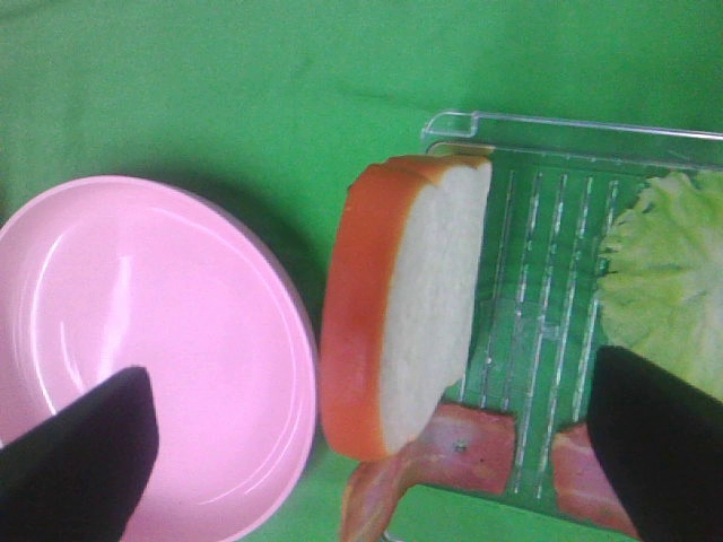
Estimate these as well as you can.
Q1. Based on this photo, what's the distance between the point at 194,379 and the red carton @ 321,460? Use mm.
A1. not in view

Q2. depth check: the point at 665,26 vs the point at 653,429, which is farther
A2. the point at 665,26

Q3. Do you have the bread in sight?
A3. yes

